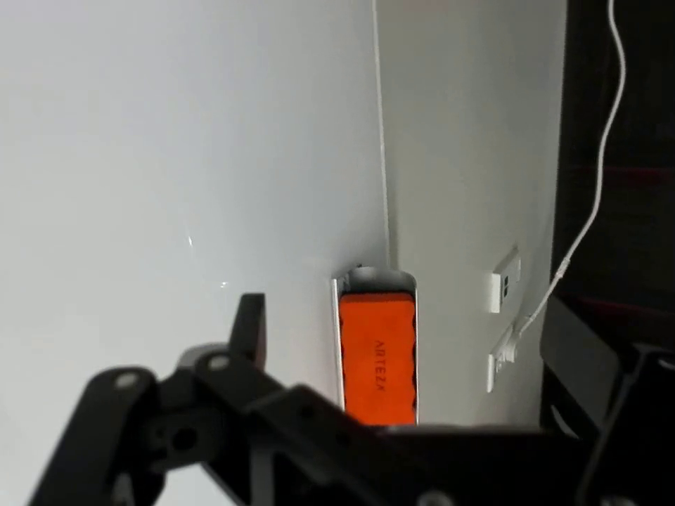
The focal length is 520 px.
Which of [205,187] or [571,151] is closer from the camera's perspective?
[205,187]

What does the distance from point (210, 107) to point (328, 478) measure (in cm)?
25.3

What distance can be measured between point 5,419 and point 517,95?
0.83m

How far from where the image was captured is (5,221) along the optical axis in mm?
209

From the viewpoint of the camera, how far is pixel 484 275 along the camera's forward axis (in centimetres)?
81.0

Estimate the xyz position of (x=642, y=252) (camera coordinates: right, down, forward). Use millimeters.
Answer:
(676, -1, 1197)

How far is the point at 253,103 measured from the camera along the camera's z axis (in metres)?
0.32

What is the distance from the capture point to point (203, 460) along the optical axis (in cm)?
11.5

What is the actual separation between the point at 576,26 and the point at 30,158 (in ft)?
3.81

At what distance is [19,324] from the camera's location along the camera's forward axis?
0.22 m

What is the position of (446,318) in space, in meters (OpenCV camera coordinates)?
(0.142, 0.086, 0.683)

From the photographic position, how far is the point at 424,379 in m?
0.64

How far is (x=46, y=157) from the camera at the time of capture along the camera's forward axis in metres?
0.22

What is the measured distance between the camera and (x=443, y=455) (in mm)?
90

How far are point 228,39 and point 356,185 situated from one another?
0.18 m

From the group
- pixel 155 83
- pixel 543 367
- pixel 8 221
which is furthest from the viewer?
pixel 543 367

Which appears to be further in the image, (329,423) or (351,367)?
(351,367)
